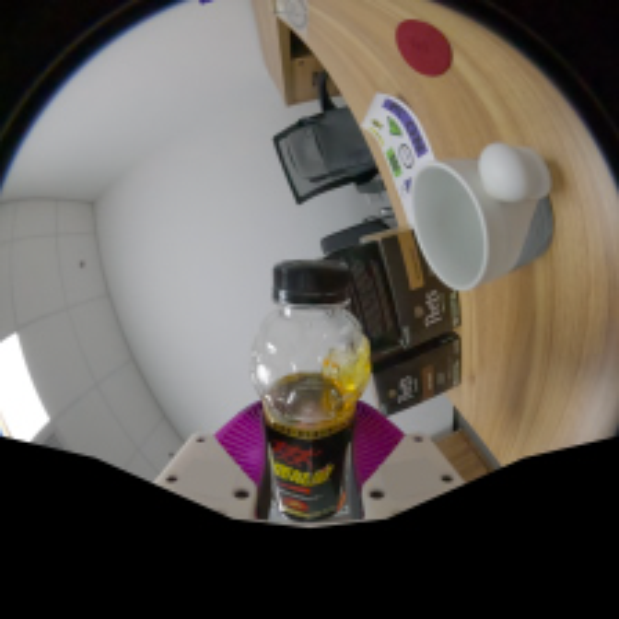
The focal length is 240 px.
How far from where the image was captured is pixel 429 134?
0.193 m

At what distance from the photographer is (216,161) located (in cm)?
134.1

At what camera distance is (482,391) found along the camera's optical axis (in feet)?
0.872

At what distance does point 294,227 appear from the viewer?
145.9cm

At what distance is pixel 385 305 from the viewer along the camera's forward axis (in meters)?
0.291

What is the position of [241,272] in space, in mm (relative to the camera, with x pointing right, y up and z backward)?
(-452, 235, -1522)

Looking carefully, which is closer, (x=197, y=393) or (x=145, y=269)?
(x=145, y=269)

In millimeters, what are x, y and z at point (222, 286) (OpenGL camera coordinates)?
(-594, 149, -1543)

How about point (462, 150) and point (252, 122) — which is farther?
point (252, 122)

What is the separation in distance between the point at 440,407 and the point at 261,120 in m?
2.696

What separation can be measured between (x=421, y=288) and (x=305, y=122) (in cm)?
105.6

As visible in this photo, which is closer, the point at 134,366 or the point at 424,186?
the point at 424,186

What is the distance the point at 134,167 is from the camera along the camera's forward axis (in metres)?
1.302

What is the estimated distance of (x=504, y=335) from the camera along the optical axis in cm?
19.9

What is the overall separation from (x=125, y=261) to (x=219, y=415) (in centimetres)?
151.4

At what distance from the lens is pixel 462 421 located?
1.730 metres

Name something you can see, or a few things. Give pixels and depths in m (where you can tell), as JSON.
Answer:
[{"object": "ceiling tiles", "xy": [84, 277]}, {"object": "wooden table", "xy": [457, 111]}, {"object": "desk", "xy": [498, 84]}, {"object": "bottle", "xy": [310, 388]}, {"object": "white cup", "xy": [451, 222], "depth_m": 0.164}]

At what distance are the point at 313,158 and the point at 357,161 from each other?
0.677 ft
